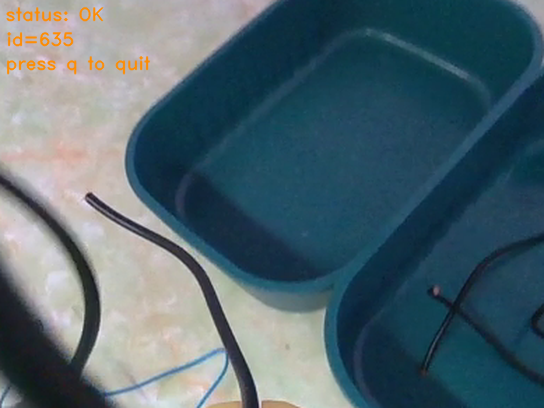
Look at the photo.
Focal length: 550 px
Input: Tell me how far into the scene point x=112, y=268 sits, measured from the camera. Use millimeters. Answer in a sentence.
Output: Point x=112, y=268 appears at a camera distance of 356mm.
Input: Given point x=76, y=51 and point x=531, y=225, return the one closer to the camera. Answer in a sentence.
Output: Between point x=76, y=51 and point x=531, y=225, the one more in the foreground is point x=531, y=225.
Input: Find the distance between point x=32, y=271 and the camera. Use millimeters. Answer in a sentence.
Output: The image puts point x=32, y=271 at a depth of 362mm.
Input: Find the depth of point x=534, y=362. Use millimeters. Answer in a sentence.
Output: The distance between the lens and point x=534, y=362 is 291mm.
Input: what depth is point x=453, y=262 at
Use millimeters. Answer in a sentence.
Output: The range from the camera to point x=453, y=262 is 323mm.
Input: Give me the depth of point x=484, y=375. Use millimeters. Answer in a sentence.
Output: As far as I can tell, point x=484, y=375 is 291mm from the camera.
